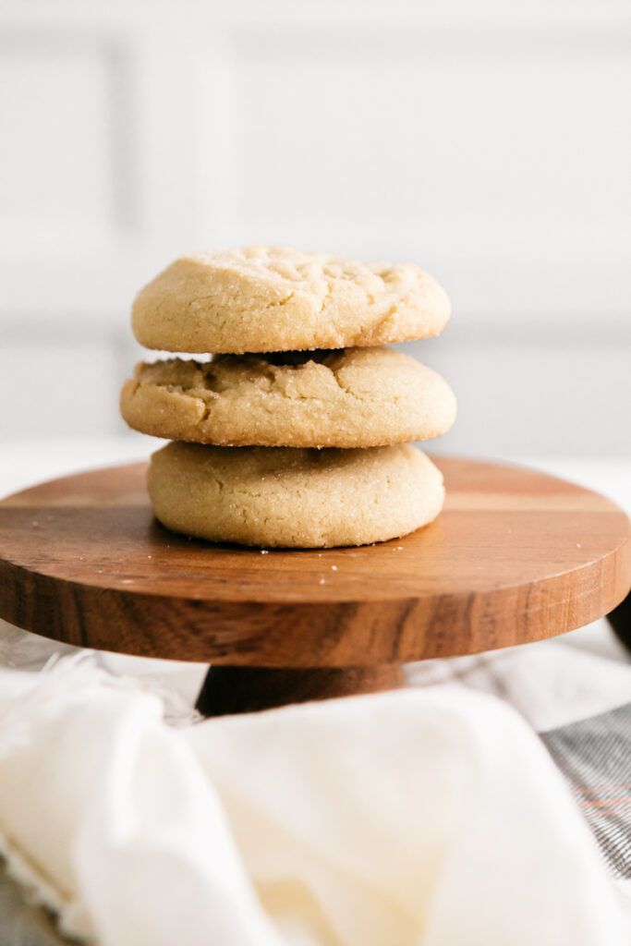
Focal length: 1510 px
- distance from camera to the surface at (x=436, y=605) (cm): 32.0
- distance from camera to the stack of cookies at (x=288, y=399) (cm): 35.1
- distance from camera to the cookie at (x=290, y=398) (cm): 35.1
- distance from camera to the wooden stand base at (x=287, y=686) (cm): 36.7
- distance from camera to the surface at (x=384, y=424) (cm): 35.1
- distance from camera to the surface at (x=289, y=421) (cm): 34.8
